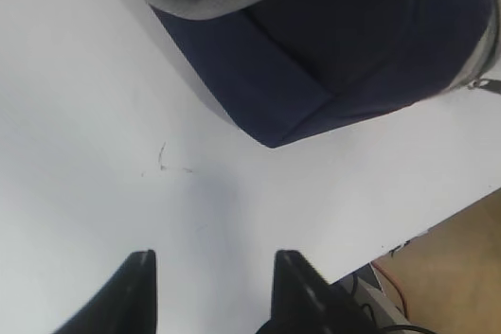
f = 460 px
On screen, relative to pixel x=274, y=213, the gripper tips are lower.
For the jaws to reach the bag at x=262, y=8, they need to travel 0.02 m right, 0.06 m up and 0.13 m forward.
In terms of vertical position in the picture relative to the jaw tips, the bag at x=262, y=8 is further up.
